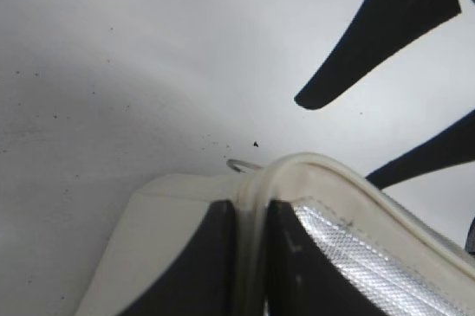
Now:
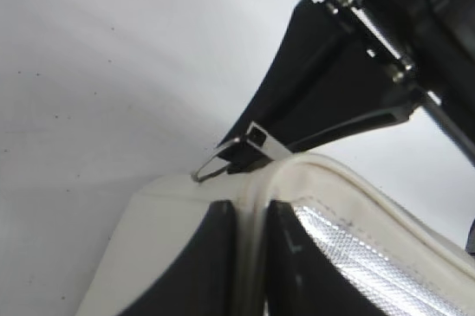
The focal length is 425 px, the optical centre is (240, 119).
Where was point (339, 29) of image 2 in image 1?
moved
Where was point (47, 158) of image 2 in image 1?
[45, 157]
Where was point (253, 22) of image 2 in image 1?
[252, 22]
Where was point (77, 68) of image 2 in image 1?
[76, 68]
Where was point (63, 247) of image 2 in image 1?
[62, 246]
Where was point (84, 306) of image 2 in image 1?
[83, 306]
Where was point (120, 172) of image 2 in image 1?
[119, 172]
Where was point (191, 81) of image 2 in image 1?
[189, 81]
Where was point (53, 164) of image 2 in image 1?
[51, 163]
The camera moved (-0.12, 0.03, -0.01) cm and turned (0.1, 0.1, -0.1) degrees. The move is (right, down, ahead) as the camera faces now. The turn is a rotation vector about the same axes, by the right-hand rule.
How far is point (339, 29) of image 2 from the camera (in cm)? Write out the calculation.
Same point in image 1: it moved, so can't triangulate
Depth ≈ 14.2 cm
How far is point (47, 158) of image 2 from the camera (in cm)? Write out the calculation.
Same point in image 1: (45, 157)
Lens distortion: small
With the camera's turn undone = (45, 157) rotated by (-0.1, -0.1, 0.1) degrees = (44, 157)
Disparity in x = 44 - 47 = -3 px, too small to triangulate
Depth ≈ 22.5 cm
